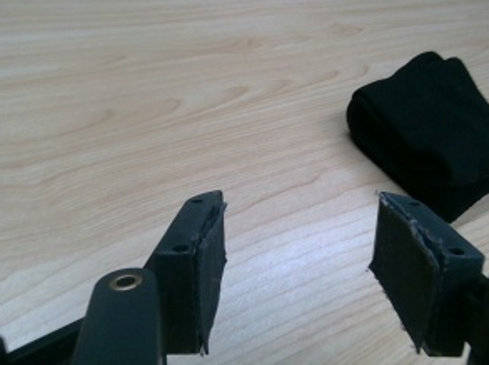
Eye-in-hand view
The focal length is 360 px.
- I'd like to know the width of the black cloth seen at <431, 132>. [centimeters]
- 8.9 centimeters
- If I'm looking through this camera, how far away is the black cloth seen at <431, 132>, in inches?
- 7.9 inches
